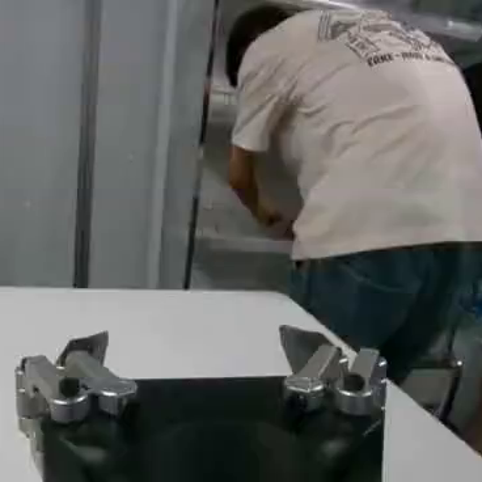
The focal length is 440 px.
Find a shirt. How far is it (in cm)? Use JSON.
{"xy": [352, 89], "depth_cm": 72.7}
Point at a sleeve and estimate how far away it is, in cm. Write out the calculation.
Location: (265, 85)
Edges: (254, 151), (269, 60)
Apparent span = √((269 - 254)² + (151 - 60)²) = 92 px
Actual span ≈ 19.2 cm
Distance from the camera = focal length · actual span / apparent span = 440 · 19.2 / 92 = 91.8 cm
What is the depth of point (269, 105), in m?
0.901
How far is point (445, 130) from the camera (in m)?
0.667
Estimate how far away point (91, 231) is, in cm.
183.6
